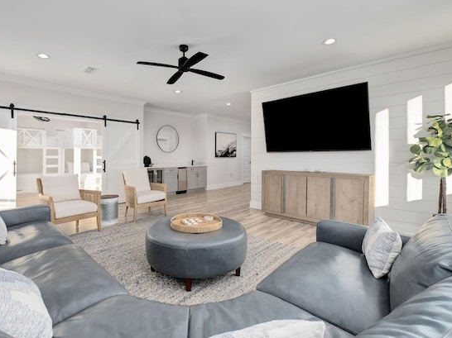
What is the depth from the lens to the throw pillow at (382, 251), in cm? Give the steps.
Edge pixels: (396, 231), (372, 274)
True span across the line of sight ≈ 29.5 cm
Apparent span = √((396 − 372)² + (274 − 231)²) = 49 px
Focal length ≈ 230 px
Distance from the camera = focal length × true span / apparent span = 230 × 29.5 / 49 = 138.5 cm
